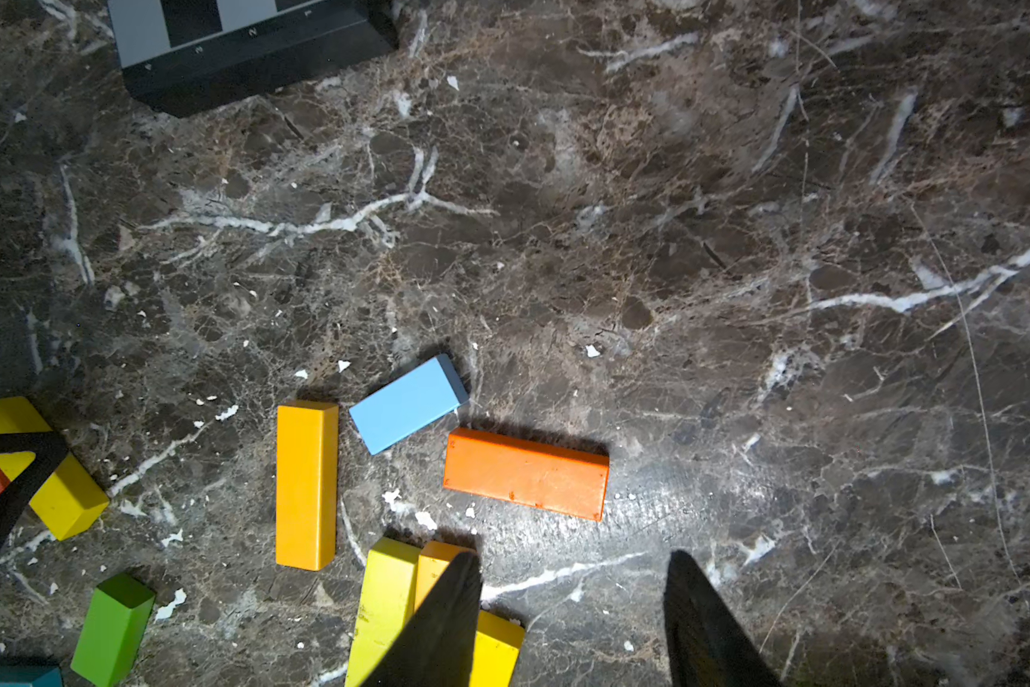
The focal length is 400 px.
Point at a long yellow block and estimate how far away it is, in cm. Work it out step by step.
Position in the image: (308, 421)
Edges: (304, 569), (308, 401)
Span in pixels = sqrt((308 - 304)^2 + (569 - 401)^2) = 168 px
True span ≈ 9.4 cm
Depth = focal length * true span / span in pixels = 400 * 9.4 / 168 = 22.4 cm
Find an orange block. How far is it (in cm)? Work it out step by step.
Position in the image: (552, 478)
Edges: (446, 457), (606, 489)
Span in pixels = sqrt((606 - 446)^2 + (489 - 457)^2) = 163 px
True span ≈ 8.9 cm
Depth = focal length * true span / span in pixels = 400 * 8.9 / 163 = 21.8 cm
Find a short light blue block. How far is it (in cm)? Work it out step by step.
Position in the image: (428, 391)
Edges: (359, 432), (458, 375)
Span in pixels = sqrt((458 - 359)^2 + (432 - 375)^2) = 114 px
True span ≈ 6.4 cm
Depth = focal length * true span / span in pixels = 400 * 6.4 / 114 = 22.5 cm
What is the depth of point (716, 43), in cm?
20.2
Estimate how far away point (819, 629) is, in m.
0.215
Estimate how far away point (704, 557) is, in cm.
22.1
